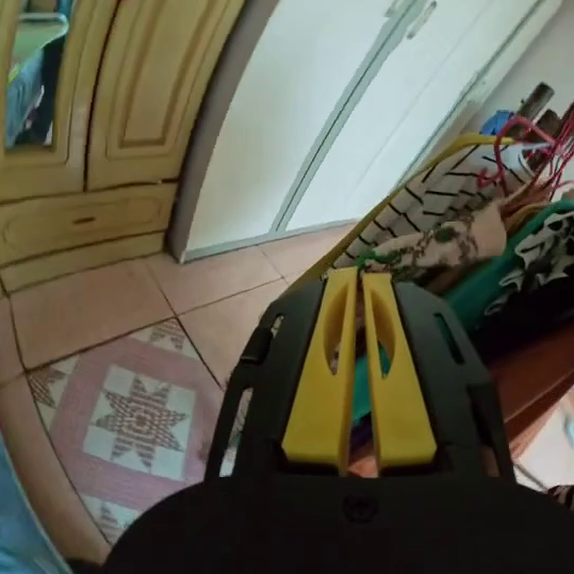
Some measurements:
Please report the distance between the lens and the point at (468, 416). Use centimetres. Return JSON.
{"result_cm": 6.0}
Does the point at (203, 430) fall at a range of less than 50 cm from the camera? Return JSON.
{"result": false}
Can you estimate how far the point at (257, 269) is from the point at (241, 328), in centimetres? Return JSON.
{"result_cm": 27.2}
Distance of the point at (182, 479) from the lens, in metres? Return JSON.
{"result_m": 0.579}
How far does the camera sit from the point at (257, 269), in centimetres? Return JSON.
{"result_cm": 112.1}
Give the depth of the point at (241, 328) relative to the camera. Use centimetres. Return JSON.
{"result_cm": 92.8}
